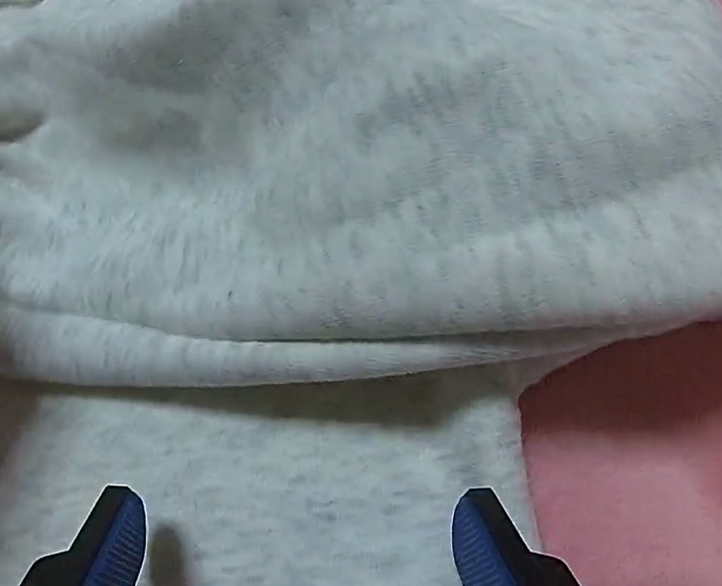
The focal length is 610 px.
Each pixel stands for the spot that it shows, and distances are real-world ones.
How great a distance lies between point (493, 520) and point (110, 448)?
3.29 inches

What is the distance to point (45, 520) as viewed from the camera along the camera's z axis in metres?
0.119

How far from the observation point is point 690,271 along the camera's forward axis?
0.087m

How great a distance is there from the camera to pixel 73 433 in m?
0.126

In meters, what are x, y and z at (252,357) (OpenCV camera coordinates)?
(-0.020, 0.012, 0.111)

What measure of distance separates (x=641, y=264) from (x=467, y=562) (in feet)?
0.191

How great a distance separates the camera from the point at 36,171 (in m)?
0.139

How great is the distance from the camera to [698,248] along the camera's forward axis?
0.285 feet

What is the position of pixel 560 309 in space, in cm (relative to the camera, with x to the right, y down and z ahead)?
(3.1, 0.2, 9.1)

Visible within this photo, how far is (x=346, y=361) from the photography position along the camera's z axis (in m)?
0.106

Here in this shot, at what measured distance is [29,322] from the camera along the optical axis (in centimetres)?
12.5

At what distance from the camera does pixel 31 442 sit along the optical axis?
127 millimetres

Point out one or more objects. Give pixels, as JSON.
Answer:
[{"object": "hoodie", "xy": [294, 561]}]
